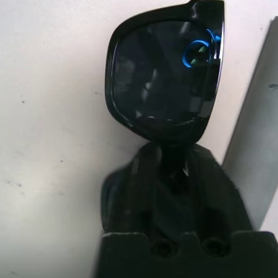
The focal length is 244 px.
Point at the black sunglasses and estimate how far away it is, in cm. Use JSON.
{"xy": [161, 75], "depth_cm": 11.2}
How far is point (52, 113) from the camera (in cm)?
11.9
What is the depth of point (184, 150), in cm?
12.0
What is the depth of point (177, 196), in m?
0.121
